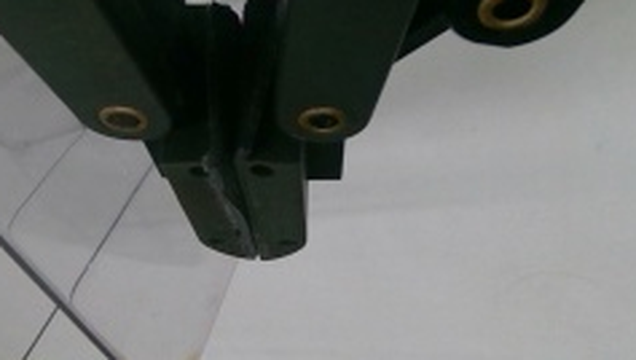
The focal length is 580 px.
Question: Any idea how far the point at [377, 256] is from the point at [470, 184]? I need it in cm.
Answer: 5

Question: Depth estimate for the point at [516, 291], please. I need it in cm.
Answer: 20

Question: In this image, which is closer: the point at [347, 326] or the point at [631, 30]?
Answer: point at [631, 30]

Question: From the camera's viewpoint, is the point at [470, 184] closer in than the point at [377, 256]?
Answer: yes

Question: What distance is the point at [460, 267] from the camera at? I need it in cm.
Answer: 20

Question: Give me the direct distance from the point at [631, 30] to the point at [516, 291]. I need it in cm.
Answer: 10

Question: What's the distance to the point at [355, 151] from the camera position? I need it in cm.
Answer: 18

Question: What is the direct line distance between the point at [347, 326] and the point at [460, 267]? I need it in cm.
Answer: 6

